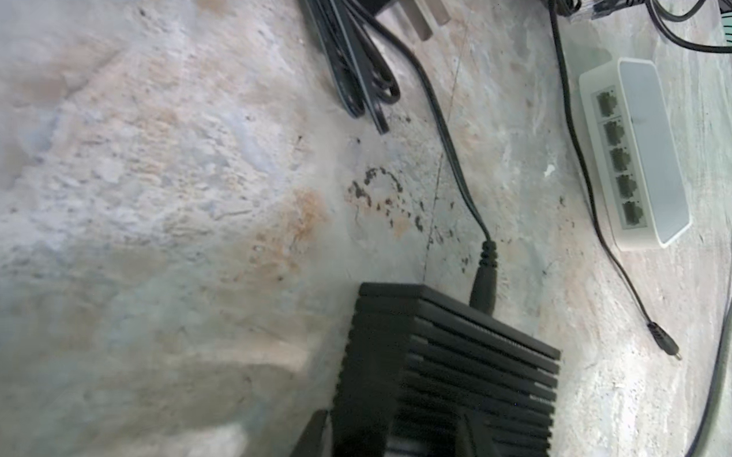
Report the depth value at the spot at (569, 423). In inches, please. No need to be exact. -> Approx. 7 inches.
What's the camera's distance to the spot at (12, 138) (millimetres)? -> Approx. 78 millimetres.
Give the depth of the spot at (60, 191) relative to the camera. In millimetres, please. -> Approx. 81 millimetres.
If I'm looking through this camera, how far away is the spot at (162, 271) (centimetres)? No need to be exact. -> Approx. 9 centimetres.
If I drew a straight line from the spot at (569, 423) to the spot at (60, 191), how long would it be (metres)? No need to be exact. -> Approx. 0.20 metres.
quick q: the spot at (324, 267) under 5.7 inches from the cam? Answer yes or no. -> Yes.
